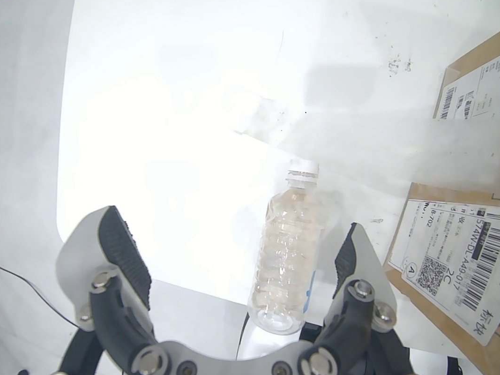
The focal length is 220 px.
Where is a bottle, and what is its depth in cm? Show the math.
Position in the image: (287, 258)
Endpoints: (272, 332), (306, 160)
Apparent size = sqrt((306 - 272)**2 + (332 - 160)**2) = 175 px
Real size ~ 18.1 cm
Depth = focal length * real size / apparent size = 220 * 18.1 / 175 = 22.8 cm
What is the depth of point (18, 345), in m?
1.254
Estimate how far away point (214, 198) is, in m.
0.282
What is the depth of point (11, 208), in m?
1.098
